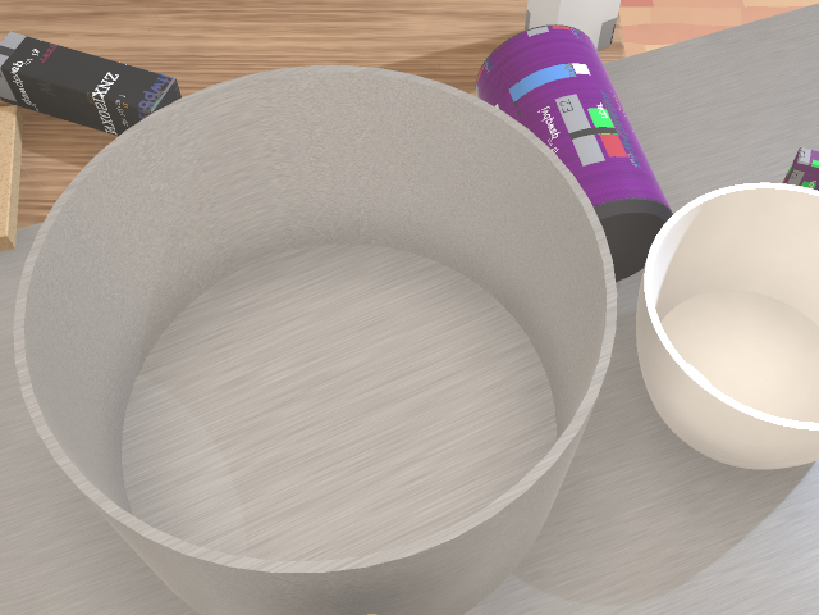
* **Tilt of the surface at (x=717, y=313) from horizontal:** 0 deg
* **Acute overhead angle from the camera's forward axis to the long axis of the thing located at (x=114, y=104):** 68 deg
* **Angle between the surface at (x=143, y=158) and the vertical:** 1 deg
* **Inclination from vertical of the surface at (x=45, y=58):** 90 deg
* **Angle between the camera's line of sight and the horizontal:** 58 deg
